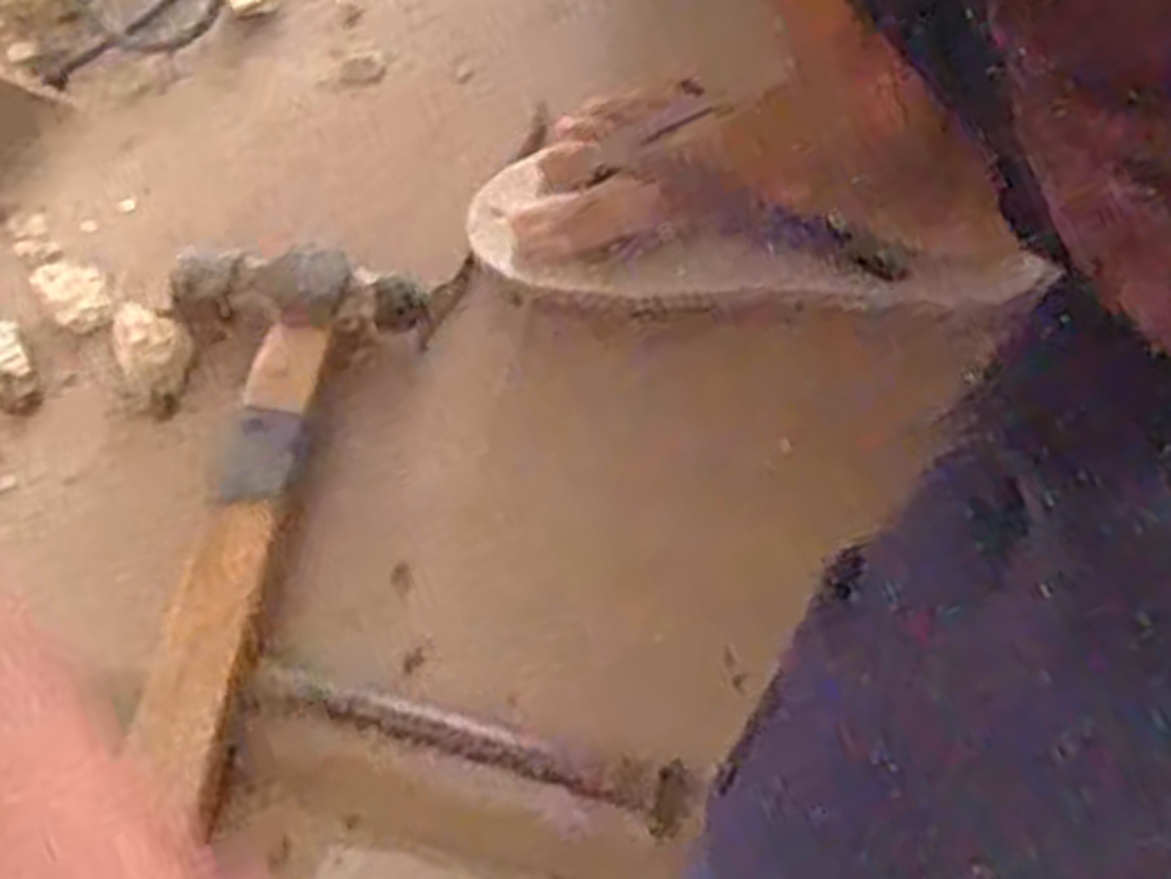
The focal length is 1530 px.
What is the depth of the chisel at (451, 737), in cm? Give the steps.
Endpoints: (255, 667), (693, 805)
Real size: about 17.7 cm
Apparent size = sqrt((693 - 255)^2 + (805 - 667)^2) = 459 px
Distance from the camera = focal length * real size / apparent size = 1530 * 17.7 / 459 = 59.0 cm
